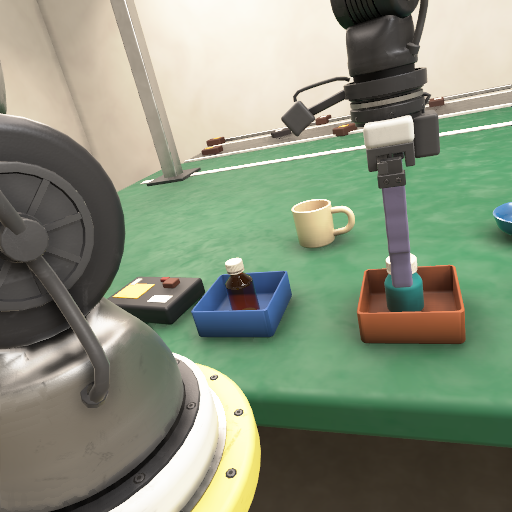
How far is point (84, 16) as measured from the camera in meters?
2.81

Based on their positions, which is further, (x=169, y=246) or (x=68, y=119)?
(x=68, y=119)

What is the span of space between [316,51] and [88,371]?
2656mm

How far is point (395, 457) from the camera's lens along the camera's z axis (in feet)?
3.93

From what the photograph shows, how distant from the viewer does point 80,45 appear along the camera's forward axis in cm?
291.2

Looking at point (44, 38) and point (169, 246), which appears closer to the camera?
point (169, 246)

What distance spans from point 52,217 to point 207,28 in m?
2.83

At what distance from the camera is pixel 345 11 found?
1.125 feet

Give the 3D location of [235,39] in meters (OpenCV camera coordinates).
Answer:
(-0.126, -1.332, 2.584)

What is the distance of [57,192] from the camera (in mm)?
161

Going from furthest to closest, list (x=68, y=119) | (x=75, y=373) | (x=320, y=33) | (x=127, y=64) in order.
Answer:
(x=68, y=119), (x=127, y=64), (x=320, y=33), (x=75, y=373)

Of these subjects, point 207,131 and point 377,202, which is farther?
point 207,131

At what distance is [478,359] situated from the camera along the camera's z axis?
0.38 metres

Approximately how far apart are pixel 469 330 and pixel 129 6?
1473mm

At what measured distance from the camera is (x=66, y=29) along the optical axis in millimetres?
2894

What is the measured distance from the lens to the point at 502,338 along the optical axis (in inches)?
15.84

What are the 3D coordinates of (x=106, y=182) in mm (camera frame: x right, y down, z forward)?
(-62, -31, 175)

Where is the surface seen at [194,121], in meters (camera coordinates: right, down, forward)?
(-0.424, -0.927, 2.895)

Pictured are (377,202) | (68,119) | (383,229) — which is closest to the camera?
(383,229)

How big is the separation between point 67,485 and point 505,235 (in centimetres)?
61.5

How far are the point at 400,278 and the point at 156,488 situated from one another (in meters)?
0.28

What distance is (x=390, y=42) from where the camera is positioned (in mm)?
332

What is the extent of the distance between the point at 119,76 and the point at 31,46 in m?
0.58
